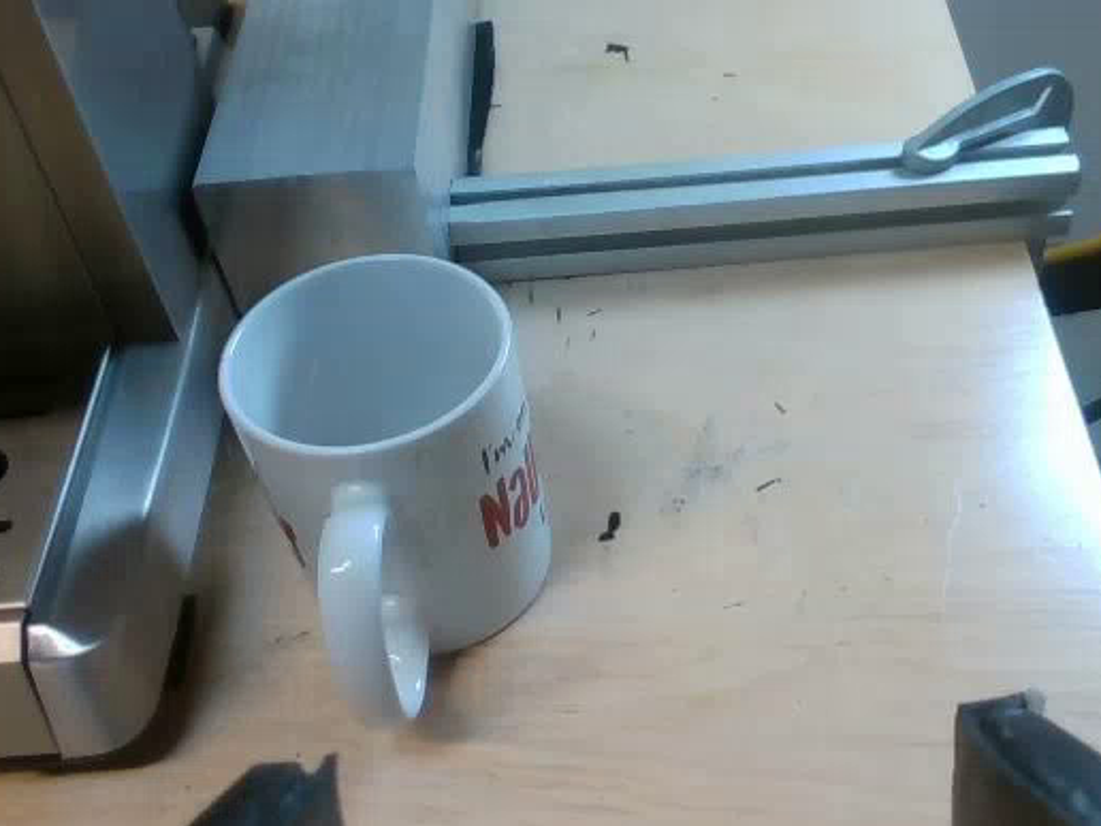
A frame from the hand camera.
In reality, the mug at pixel (397, 449) is 7.6 centimetres wide.
End to end, the mug at pixel (397, 449) spans about 12.1 centimetres.
The estimated depth of the aluminium rail at pixel (758, 193) from the camera is 49.5 centimetres.
From the camera's viewpoint, the closer of the mug at pixel (397, 449) and the wooden table at pixel (801, 556) is the mug.
